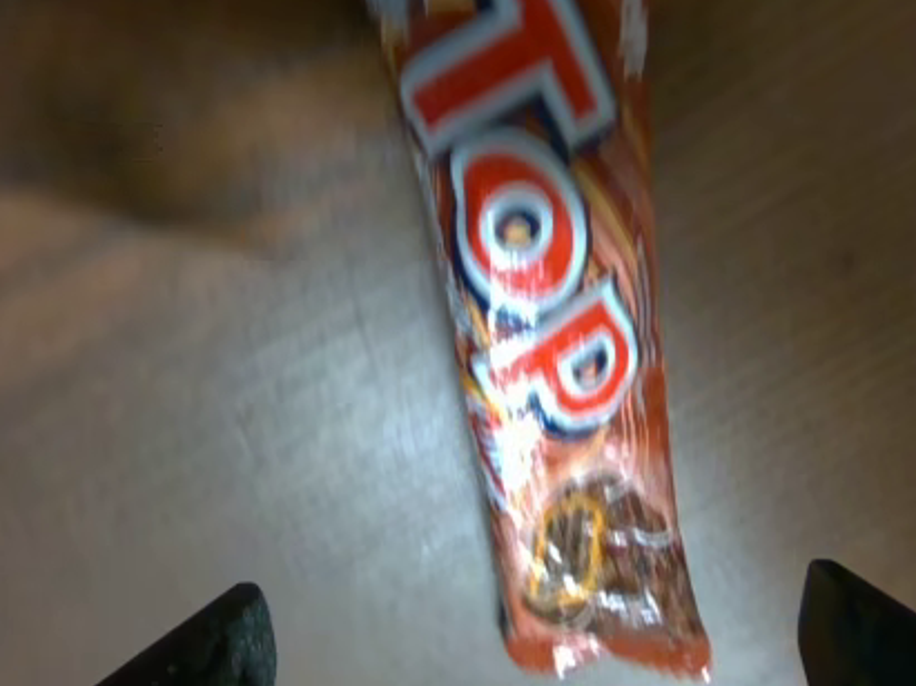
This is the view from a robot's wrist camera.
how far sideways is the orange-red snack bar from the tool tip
0.1 cm to the left.

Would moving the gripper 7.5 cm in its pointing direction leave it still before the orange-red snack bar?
Nope.

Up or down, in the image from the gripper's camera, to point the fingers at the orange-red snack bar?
Up.

